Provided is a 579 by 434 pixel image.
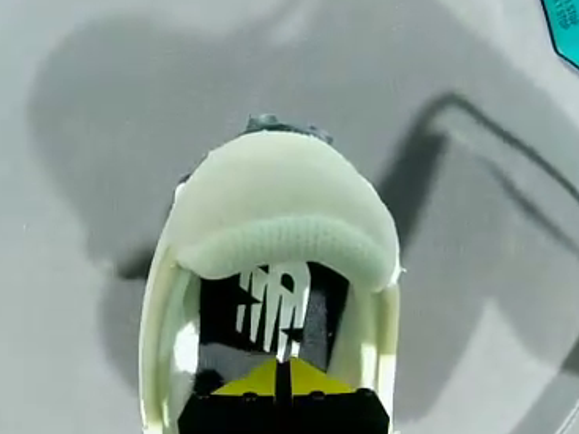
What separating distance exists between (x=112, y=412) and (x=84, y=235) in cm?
11.2

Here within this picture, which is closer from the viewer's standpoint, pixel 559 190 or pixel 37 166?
pixel 37 166

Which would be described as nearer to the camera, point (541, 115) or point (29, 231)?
point (29, 231)

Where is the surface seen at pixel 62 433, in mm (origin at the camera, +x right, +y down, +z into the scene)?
(-158, 147, 155)

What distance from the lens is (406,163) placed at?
0.18 meters

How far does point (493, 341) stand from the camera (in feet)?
0.66

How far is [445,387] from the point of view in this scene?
196 mm

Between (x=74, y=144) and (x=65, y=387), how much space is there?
149 millimetres

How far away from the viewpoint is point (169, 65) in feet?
0.53

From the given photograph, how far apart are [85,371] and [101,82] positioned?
0.554ft

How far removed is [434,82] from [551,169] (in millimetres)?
126

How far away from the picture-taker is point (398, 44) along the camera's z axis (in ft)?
0.59

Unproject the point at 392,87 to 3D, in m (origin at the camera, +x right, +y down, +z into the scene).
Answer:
(0.060, -0.077, 0.180)

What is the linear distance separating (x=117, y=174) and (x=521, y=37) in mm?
312

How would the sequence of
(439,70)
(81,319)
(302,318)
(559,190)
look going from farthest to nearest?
(559,190) → (439,70) → (81,319) → (302,318)

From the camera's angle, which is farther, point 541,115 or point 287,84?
point 541,115

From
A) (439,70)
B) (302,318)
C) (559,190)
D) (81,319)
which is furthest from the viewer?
(559,190)

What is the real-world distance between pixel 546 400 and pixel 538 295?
0.13m

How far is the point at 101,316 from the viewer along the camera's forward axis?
160 mm

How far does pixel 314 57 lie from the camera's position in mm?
173

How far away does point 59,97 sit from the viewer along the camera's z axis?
0.495ft

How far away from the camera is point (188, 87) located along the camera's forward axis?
16.3 cm

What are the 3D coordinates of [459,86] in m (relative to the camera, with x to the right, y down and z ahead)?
(0.111, -0.088, 0.188)
